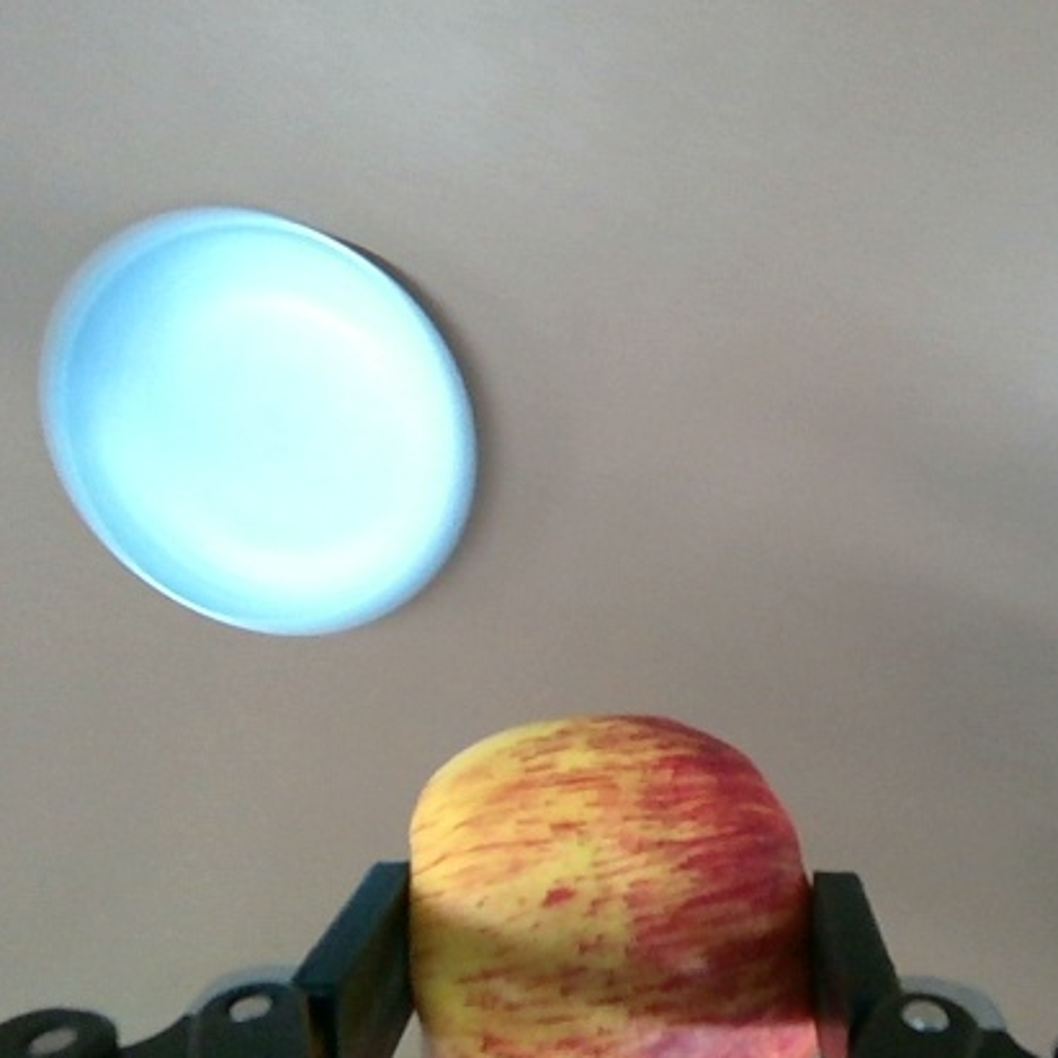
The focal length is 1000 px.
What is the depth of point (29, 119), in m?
0.45
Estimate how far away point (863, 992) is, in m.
0.12
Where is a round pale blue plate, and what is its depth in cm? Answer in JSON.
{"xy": [253, 402], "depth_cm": 48.5}
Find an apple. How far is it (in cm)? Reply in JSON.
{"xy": [613, 976], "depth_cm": 12.9}
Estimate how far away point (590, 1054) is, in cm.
12.8
